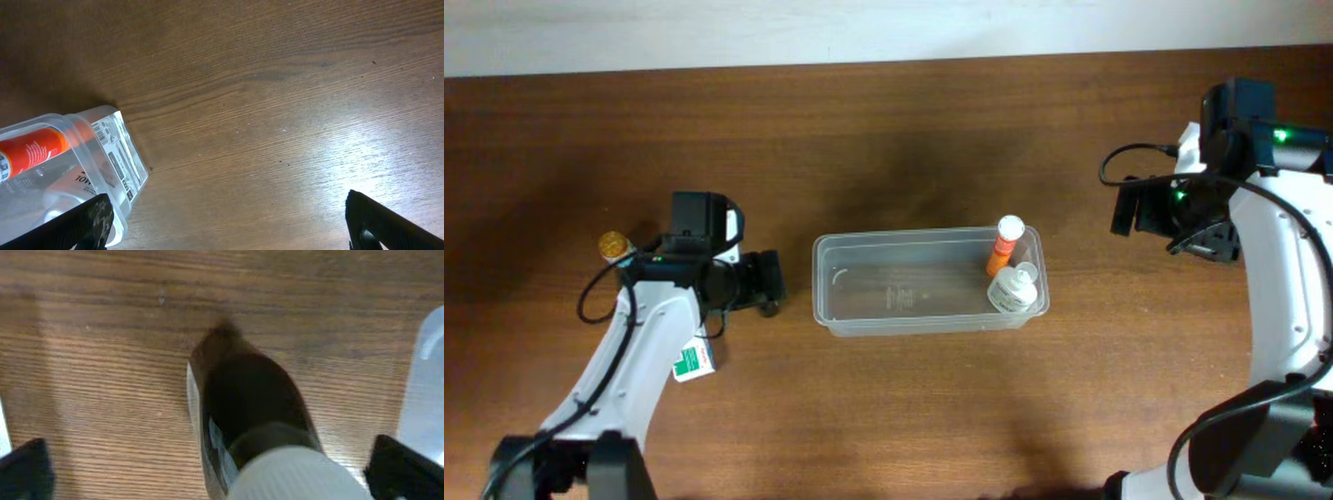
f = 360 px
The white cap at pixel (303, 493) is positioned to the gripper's right.
